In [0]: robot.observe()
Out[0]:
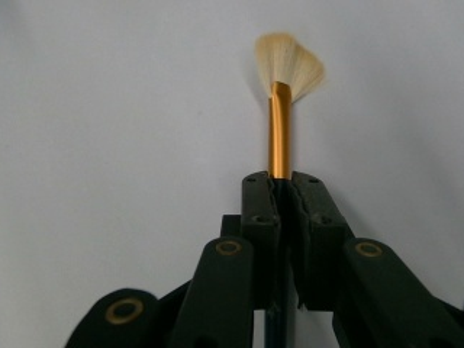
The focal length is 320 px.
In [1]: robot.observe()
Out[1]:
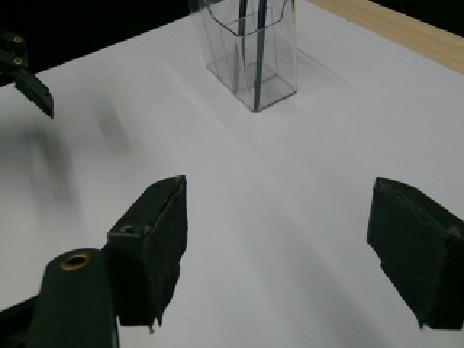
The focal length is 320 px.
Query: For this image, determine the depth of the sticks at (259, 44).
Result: Approx. 28.5 centimeters.
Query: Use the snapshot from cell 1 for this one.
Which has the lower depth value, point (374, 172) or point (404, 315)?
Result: Point (404, 315).
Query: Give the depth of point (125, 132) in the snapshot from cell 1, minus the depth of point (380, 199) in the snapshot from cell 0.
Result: 25.3 centimeters.
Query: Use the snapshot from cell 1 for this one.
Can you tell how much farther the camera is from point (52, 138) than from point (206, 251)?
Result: Approx. 13.1 centimeters.
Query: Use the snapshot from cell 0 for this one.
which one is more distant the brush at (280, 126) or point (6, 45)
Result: Point (6, 45).
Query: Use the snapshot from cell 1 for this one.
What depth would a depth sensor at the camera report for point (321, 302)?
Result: Approx. 20.3 centimeters.
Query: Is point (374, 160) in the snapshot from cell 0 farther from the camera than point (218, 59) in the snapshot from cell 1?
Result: Nope.
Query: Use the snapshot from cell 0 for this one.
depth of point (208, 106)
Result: Approx. 12.0 centimeters.
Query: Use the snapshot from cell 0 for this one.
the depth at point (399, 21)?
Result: Approx. 11.4 centimeters.
